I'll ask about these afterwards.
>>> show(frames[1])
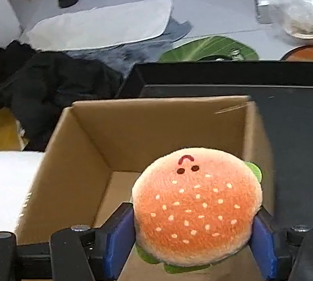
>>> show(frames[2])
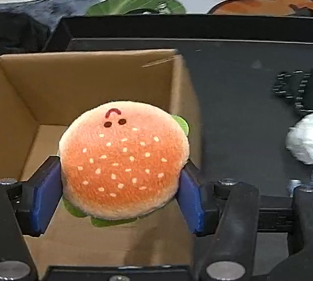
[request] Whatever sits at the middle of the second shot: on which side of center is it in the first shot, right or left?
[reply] right
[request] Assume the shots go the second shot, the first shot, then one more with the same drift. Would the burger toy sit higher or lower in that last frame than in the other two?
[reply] lower
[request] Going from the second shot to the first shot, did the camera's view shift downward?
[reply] no
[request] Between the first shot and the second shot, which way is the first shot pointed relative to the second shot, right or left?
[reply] left
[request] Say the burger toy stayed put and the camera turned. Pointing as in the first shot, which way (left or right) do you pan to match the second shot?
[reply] right
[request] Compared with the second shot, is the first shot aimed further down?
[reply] no
